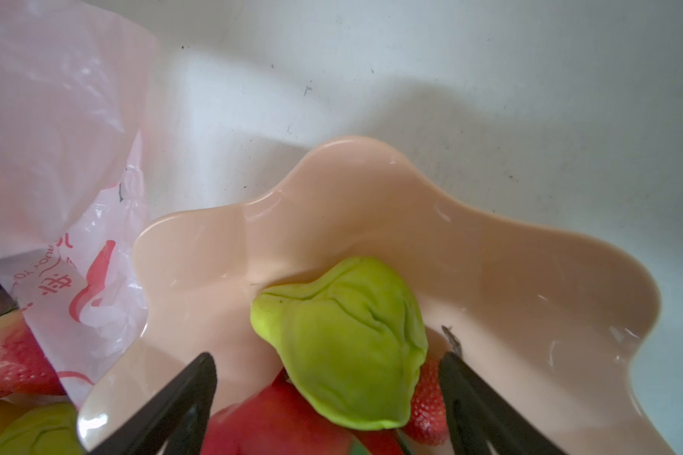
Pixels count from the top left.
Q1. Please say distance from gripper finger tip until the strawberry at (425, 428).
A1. 7.1cm.

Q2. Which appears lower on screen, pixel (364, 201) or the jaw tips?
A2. The jaw tips.

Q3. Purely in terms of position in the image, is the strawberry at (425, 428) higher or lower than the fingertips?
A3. Lower.

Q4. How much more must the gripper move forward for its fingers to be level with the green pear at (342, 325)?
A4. 0.9cm.

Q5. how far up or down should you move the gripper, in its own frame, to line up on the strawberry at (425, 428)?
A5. Down 5.1cm.

